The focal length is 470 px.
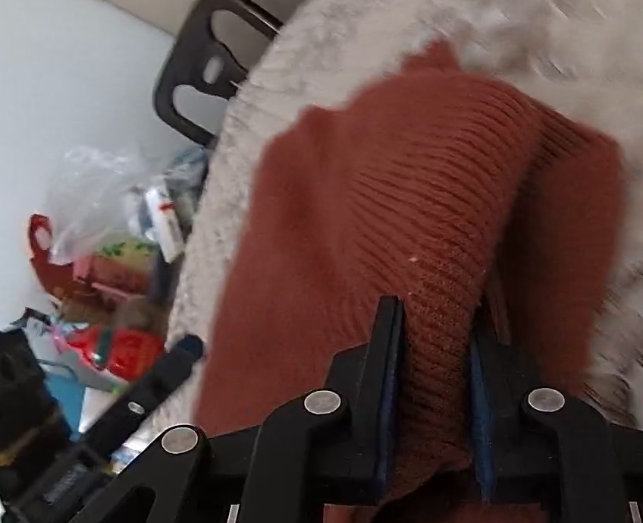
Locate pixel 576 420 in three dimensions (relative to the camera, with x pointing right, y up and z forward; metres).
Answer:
(0.042, -0.029, 0.069)

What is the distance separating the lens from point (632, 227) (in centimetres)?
10.7

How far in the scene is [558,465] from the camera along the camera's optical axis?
6.3 centimetres

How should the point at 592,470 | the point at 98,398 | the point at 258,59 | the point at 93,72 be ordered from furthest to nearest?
the point at 93,72 → the point at 258,59 → the point at 98,398 → the point at 592,470

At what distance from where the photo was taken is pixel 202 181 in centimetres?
82.5

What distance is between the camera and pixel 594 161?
11.4 centimetres

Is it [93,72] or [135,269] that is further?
[93,72]

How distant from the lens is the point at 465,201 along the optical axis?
0.113 meters

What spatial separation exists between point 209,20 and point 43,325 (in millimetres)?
703

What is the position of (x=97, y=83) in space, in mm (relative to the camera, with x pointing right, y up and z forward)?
(-682, 476, 1188)

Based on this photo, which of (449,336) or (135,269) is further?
(135,269)

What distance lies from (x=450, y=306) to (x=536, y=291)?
0.030 metres

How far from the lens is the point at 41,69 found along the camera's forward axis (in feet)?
3.580

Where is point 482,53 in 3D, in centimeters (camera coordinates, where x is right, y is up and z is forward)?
(7.3, 9.7, 19.4)

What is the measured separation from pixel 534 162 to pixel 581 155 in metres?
0.014

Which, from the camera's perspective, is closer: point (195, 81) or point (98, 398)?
point (98, 398)

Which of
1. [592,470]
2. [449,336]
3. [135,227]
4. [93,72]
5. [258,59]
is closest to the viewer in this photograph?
[592,470]

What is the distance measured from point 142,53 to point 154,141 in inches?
11.54

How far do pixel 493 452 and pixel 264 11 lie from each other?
37.31 inches

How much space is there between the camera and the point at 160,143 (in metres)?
1.271

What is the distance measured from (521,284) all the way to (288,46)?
57.4cm

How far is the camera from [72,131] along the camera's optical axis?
1129 millimetres

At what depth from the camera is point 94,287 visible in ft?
3.018
